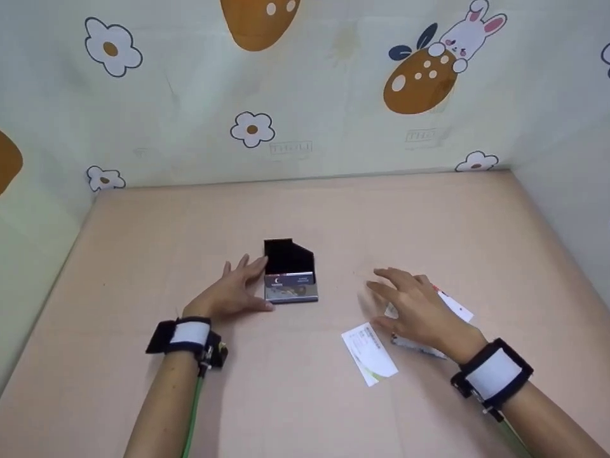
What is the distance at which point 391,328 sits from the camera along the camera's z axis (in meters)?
0.502

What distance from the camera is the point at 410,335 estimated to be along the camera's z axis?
1.555 ft

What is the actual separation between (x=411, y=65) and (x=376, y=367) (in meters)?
0.511

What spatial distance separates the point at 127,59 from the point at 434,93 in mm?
545

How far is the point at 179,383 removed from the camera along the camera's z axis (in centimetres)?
40.9

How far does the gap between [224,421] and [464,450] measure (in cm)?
33.4

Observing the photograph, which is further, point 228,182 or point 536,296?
point 228,182

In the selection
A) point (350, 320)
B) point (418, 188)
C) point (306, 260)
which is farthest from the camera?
point (418, 188)

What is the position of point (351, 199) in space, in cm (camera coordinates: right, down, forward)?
(10.5, -6.7, 74.7)

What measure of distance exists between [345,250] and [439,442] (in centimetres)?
33.5

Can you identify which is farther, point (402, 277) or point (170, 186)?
point (170, 186)

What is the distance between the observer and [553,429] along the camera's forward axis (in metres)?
0.369

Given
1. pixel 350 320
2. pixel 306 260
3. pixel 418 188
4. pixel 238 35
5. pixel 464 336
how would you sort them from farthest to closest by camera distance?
1. pixel 418 188
2. pixel 306 260
3. pixel 350 320
4. pixel 238 35
5. pixel 464 336

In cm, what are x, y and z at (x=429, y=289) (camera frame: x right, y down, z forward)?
(19.0, 9.2, 50.8)

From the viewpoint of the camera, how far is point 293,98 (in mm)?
616

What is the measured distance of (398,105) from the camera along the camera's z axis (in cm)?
64.5

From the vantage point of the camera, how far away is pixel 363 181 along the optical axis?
797mm

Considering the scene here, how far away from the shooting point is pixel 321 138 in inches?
27.57

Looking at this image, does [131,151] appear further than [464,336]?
Yes

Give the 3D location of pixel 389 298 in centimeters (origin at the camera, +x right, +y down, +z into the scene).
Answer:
(12.8, 10.4, 50.2)

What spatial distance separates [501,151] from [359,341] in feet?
1.793

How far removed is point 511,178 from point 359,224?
16.04 inches

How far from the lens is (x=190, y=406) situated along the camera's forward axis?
0.412m
